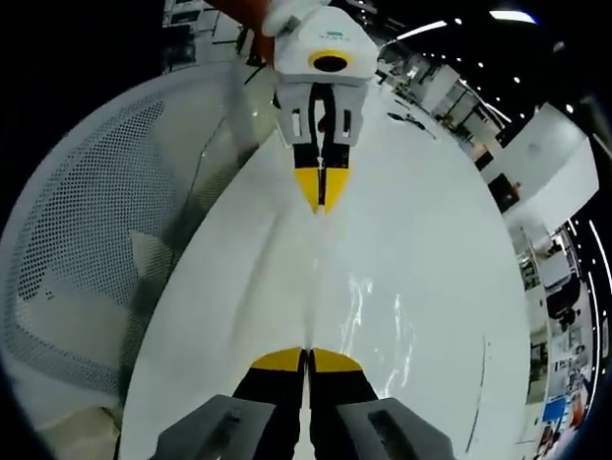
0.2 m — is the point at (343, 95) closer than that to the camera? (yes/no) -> yes
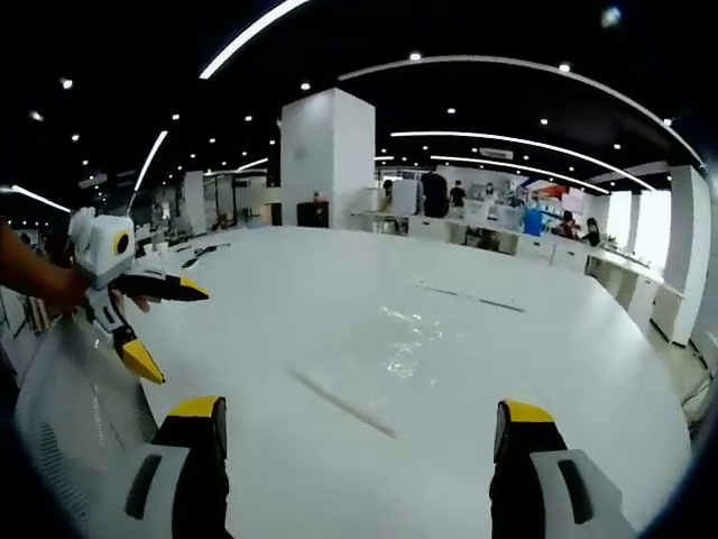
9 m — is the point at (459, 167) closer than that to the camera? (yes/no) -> yes
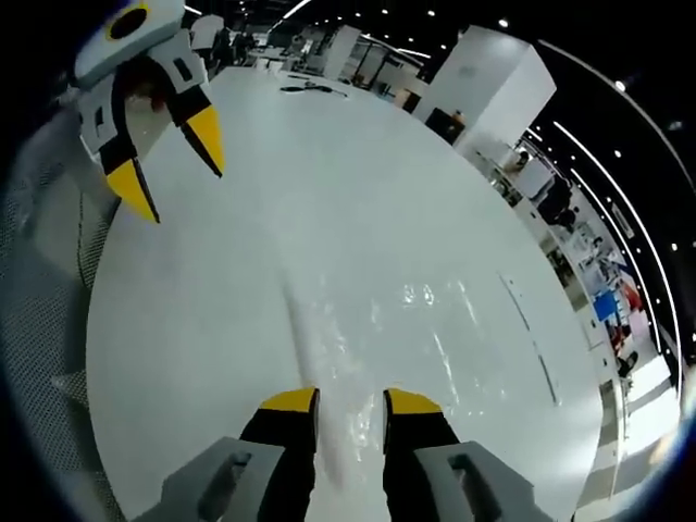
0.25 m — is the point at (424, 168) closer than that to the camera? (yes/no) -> no
